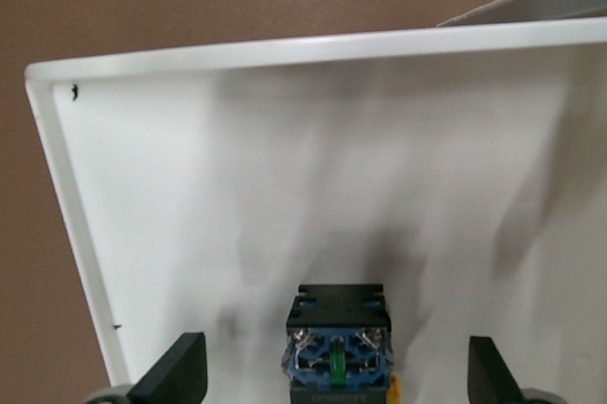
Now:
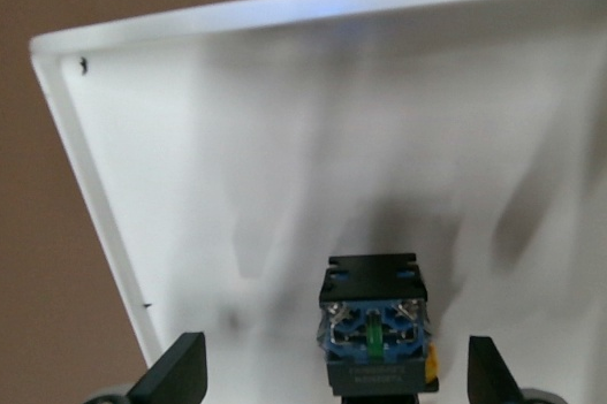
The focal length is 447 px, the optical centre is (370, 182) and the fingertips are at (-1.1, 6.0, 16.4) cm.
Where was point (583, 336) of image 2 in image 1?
[546, 371]
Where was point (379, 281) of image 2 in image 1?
[345, 309]
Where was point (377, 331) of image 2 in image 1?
[340, 359]
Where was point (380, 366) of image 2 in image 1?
[342, 394]
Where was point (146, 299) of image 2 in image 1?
[117, 321]
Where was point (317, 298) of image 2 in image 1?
[285, 324]
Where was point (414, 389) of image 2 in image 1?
out of view
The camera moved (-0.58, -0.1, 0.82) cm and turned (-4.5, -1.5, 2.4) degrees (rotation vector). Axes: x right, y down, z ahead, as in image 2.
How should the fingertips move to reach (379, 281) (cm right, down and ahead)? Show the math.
Match in image 1: (345, 309)
Lens distortion: small
With the camera's turn undone = (345, 309) rotated by (4.5, 1.5, -2.4) degrees = (362, 272)
Shift in x = 362 - 379 = -17 px
Pixels from centre = 362 - 370 = -8 px
Depth = (focal length * move right - pixels from centre * move ahead) / shift = (447 * (-0.58) - (-8) * 0.82) / (-17) = (-259.26 - (-6.56)) / (-17) = -252.7 / (-17) = 14.9 cm
Right of the camera = (x - centre x) * depth / focal length = (379 - 370) * 14.9 / 447 = 0.3 cm
Down from the camera = (y - centre y) * depth / focal length = (281 - 182) * 14.9 / 447 = 3.3 cm
Offset = (right, down, depth) - fingertips = (0.3, 3.3, 14.9) - (-1.1, 6.0, 16.4) = (1.4, -2.7, -1.5) cm
Would closing now pinch that exact spot? no
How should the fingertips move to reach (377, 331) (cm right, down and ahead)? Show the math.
Match in image 1: (340, 359)
Lens distortion: small
With the camera's turn undone = (340, 359) rotated by (4.5, 1.5, -2.4) degrees = (359, 320)
Shift in x = 359 - 377 = -18 px
Pixels from centre = 359 - 370 = -11 px
Depth = (focal length * move right - pixels from centre * move ahead) / shift = (447 * (-0.58) - (-11) * 0.82) / (-18) = (-259.26 - (-9.02)) / (-18) = -250.24 / (-18) = 13.9 cm
Right of the camera = (x - centre x) * depth / focal length = (377 - 370) * 13.9 / 447 = 0.2 cm
Down from the camera = (y - centre y) * depth / focal length = (331 - 182) * 13.9 / 447 = 4.6 cm
Offset = (right, down, depth) - fingertips = (0.2, 4.6, 13.9) - (-1.1, 6.0, 16.4) = (1.3, -1.4, -2.5) cm
Would closing now pinch that exact spot? maybe
